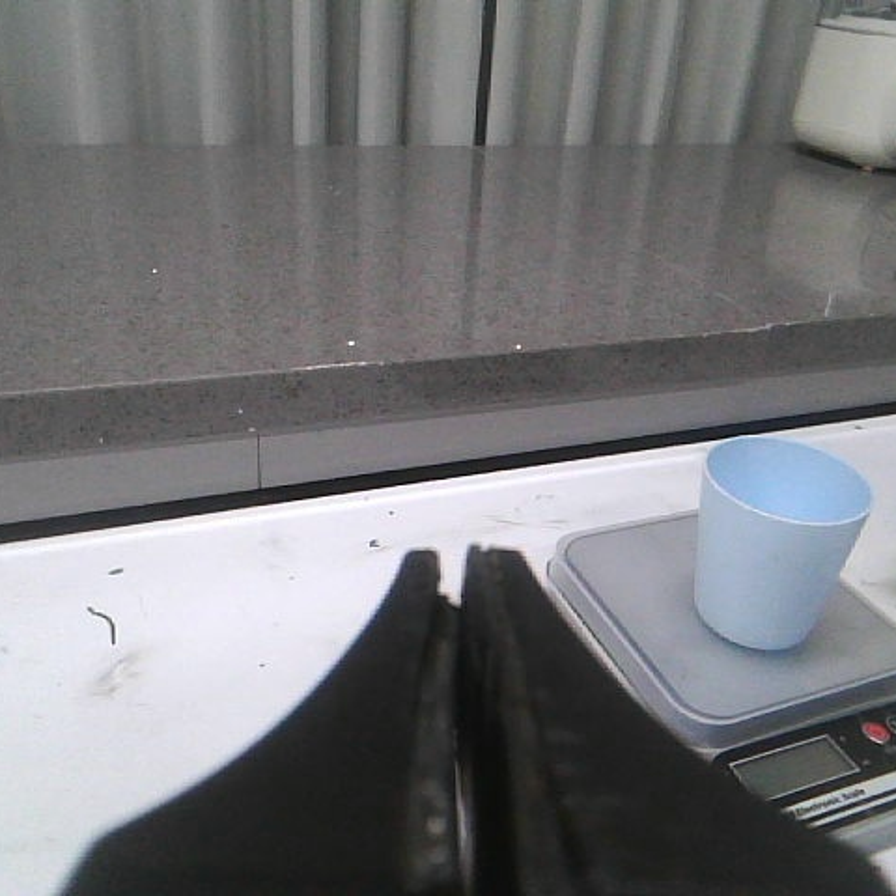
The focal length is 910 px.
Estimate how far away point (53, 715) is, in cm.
42.6
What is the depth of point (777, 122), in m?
1.376
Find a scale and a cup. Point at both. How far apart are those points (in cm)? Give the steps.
Scale: at (829, 727), depth ≈ 42.2 cm
Cup: at (775, 592), depth ≈ 41.7 cm
Offset in the image plane ≈ 6.7 cm
Depth offset = 42.2 - 41.7 = 0.5 cm
Straight-line distance = √(offset in the image plane² + depth offset²) = √(6.7² + 0.5²) = 6.7 cm
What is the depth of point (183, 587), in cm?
51.4
